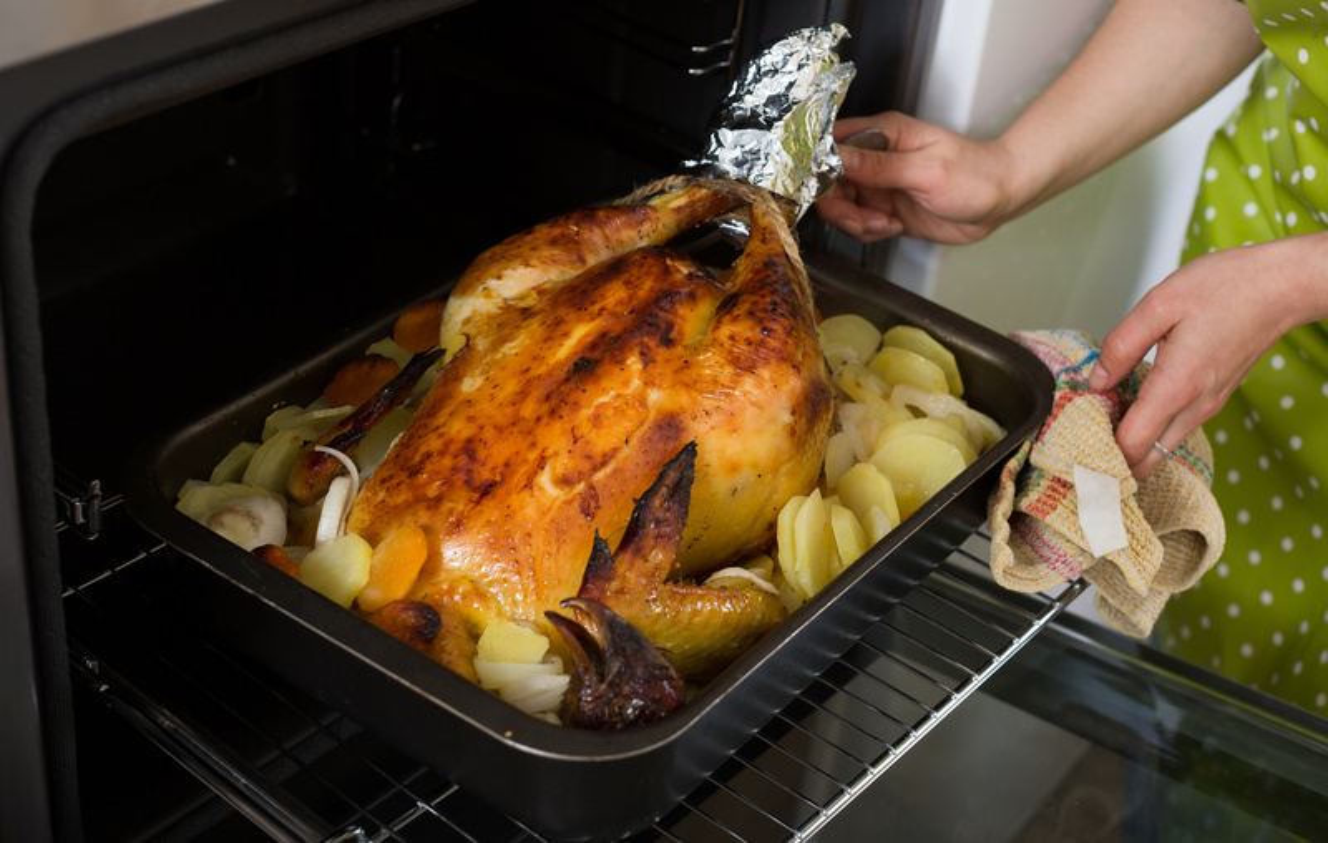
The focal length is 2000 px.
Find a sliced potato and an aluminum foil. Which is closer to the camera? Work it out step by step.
Sliced potato: pixel (814, 545), depth ≈ 108.7 cm
Aluminum foil: pixel (782, 120), depth ≈ 119.8 cm
Compare the depths: 108.7 < 119.8
Closer to the camera: sliced potato
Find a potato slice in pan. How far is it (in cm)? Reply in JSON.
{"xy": [932, 432], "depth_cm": 117.2}
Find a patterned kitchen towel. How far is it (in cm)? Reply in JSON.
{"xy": [1101, 500], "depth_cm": 113.6}
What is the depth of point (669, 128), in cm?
133.9
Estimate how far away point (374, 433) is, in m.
1.14
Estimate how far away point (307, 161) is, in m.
1.46
